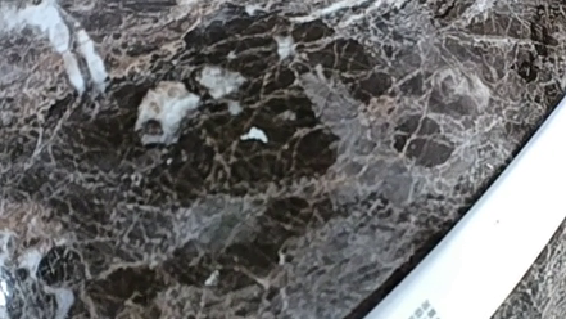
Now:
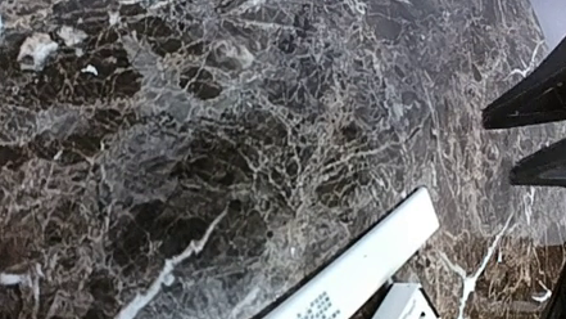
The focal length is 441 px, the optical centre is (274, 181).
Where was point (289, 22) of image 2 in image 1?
[525, 34]
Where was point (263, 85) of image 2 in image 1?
[505, 134]
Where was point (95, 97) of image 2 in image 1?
[266, 179]
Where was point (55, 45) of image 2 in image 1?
[195, 100]
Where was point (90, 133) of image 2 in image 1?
[261, 239]
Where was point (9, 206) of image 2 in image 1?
out of view
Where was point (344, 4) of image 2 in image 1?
out of view
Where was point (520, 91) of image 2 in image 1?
moved
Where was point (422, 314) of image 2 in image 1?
out of view
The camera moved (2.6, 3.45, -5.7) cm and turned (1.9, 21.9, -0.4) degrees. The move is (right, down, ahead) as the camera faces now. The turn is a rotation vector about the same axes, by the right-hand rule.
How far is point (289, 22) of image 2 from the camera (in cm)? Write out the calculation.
In image 1: (525, 34)
Lens distortion: too large to triangulate
Estimated depth ~ 21.9 cm
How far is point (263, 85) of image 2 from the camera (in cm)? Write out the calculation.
In image 1: (505, 134)
Lens distortion: too large to triangulate
Estimated depth ~ 20.3 cm
